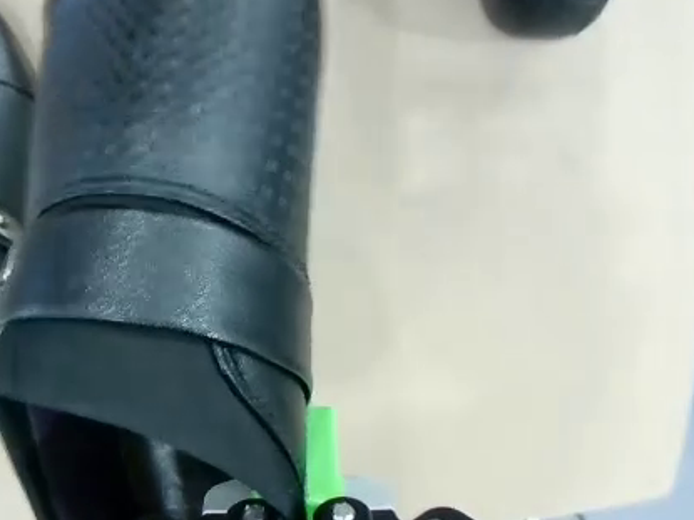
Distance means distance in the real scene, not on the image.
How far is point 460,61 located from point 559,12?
3.22 inches

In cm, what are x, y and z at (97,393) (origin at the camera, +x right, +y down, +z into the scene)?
(-4.1, 2.2, 9.2)

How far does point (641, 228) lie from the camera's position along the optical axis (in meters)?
0.378

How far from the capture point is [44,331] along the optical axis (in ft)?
0.314

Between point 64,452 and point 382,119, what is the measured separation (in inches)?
11.13

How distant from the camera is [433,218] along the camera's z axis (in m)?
0.369

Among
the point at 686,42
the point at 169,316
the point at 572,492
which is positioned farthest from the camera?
the point at 572,492

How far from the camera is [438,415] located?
0.395 metres

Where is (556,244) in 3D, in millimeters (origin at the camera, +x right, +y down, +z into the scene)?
(135, -10, 377)

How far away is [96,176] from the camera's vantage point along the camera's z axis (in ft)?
0.354

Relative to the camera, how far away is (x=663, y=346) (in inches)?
15.59

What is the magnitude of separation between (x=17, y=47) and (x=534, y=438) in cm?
43.4

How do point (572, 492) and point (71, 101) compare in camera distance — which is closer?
point (71, 101)

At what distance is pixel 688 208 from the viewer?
37.7 cm

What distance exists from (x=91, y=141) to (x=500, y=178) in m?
0.295

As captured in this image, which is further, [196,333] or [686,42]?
[686,42]

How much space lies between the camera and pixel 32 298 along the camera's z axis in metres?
0.099

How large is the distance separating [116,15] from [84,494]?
0.105m

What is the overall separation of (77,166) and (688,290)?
0.410m

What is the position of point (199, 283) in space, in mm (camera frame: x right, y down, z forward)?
(-25, 4, 103)

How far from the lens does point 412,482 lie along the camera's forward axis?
0.404 m

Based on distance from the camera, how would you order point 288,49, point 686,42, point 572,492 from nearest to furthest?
point 288,49 → point 686,42 → point 572,492

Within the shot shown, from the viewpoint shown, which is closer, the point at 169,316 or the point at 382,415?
the point at 169,316
